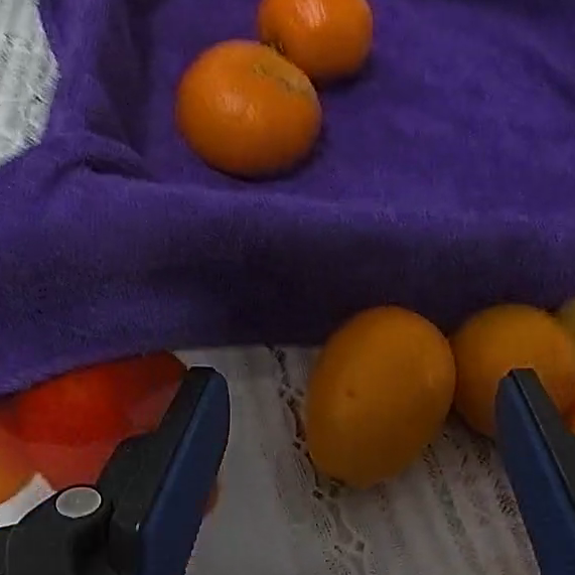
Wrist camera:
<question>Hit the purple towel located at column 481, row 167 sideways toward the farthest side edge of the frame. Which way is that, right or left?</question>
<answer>Left.</answer>
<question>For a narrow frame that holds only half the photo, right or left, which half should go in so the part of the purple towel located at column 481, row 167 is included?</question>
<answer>Right.</answer>
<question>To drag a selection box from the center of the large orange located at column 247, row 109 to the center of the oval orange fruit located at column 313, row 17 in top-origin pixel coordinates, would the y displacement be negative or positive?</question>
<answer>Negative.</answer>
